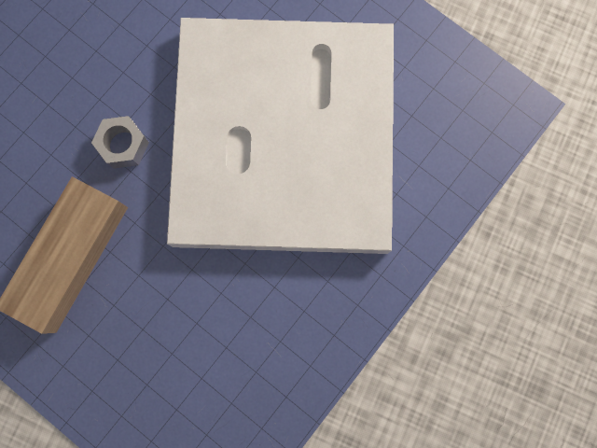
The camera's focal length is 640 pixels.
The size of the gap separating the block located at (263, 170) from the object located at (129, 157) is 0.9 inches.
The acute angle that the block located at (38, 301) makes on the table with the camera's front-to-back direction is 27 degrees.
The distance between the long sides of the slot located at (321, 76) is 0.5 inches.
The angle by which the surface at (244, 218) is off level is 0 degrees.
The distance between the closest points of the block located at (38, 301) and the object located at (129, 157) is 0.8 inches.
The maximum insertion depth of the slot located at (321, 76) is 0.4 inches.
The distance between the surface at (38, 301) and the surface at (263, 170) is 6.8 inches.
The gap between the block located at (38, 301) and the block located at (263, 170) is 1.3 inches.
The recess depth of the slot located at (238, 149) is 0.3 inches.
